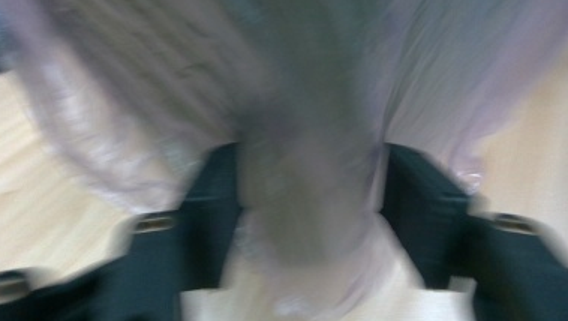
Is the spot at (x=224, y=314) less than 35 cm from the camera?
Yes
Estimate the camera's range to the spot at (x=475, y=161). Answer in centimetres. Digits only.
23.7
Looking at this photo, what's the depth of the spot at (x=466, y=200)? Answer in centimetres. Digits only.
7.3
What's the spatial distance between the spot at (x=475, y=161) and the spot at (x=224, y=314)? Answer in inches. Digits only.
8.0
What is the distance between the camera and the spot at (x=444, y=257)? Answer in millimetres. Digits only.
76
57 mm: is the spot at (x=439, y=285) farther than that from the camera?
Yes
